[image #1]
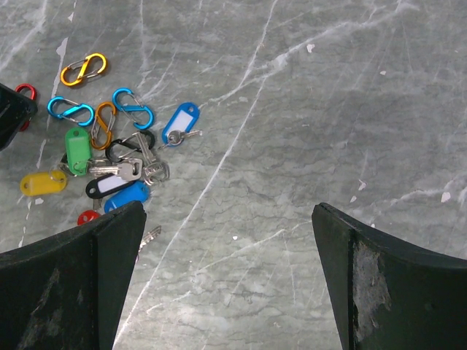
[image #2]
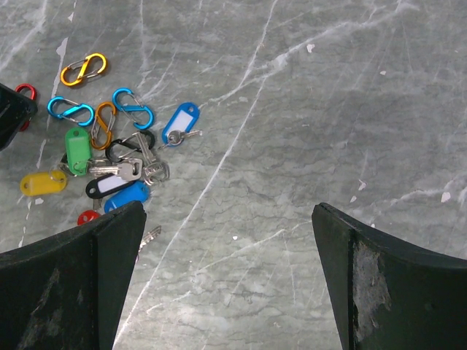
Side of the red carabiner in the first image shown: left.
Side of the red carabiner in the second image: left.
